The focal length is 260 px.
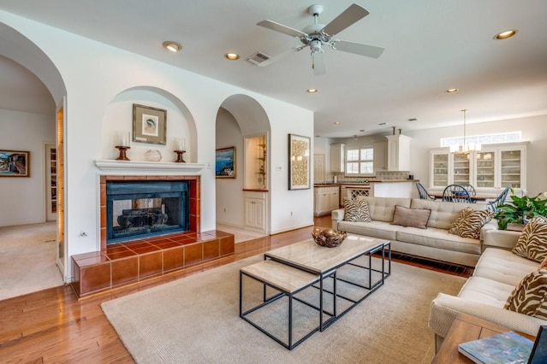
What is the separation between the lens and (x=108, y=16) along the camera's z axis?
8.07ft

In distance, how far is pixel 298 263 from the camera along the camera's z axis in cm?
218

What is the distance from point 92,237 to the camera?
296 centimetres

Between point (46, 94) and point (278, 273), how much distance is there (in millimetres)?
5610

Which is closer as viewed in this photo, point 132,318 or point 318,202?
point 132,318

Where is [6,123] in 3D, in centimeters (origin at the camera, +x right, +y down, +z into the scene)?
(-603, -132, 591)

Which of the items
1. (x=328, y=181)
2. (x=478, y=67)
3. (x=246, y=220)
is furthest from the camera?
(x=328, y=181)

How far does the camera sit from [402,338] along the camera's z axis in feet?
6.21

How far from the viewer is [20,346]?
1835 millimetres

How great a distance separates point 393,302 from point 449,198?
173 inches

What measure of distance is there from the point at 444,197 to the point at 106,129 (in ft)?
21.1

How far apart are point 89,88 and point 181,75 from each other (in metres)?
1.16

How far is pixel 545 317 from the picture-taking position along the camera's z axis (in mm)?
1174

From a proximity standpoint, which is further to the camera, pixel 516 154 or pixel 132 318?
pixel 516 154

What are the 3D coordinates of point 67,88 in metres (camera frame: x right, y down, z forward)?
(-2.17, -0.99, 2.75)

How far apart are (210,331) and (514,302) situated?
1899 mm

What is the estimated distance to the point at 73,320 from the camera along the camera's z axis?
2.14 meters

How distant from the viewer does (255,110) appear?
4.99m

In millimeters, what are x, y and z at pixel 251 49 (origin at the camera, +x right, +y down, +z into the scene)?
(-262, -1559, 3078)

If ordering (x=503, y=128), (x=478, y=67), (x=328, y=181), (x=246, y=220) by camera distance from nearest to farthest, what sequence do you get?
(x=478, y=67) < (x=246, y=220) < (x=503, y=128) < (x=328, y=181)

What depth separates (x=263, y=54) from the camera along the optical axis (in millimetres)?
3095

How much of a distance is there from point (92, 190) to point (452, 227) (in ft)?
14.8

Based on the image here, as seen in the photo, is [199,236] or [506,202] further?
[506,202]
